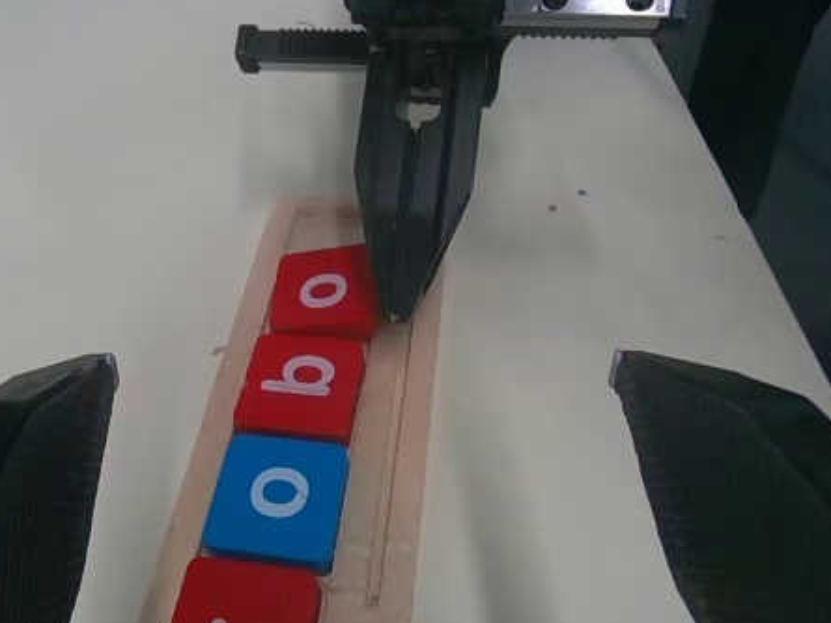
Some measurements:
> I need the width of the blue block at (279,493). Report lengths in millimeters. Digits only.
31
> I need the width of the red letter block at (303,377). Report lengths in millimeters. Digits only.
30
